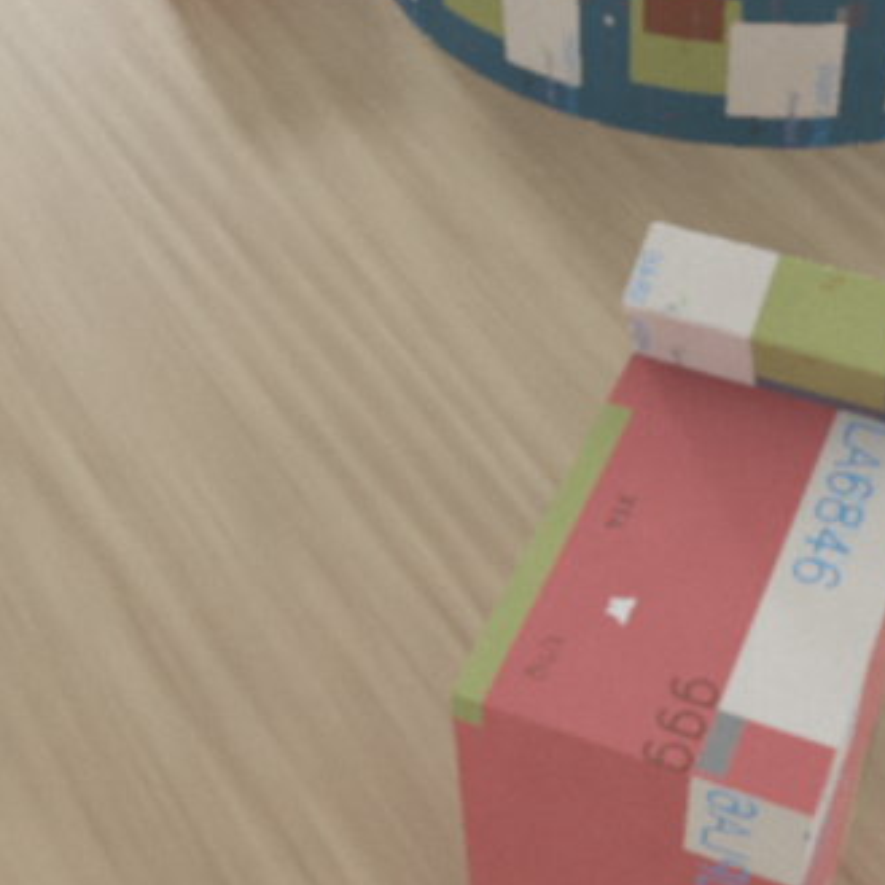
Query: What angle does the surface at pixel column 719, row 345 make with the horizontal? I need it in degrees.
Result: 68°
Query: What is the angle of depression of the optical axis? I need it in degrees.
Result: 48°
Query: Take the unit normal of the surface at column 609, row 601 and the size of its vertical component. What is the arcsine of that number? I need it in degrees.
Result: 90°
